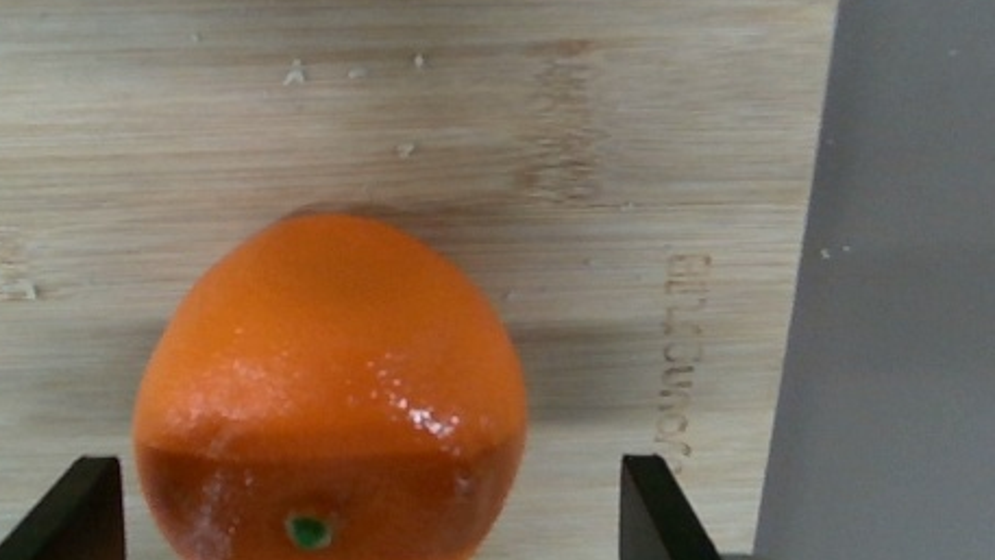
Is there an orange in this image?
yes
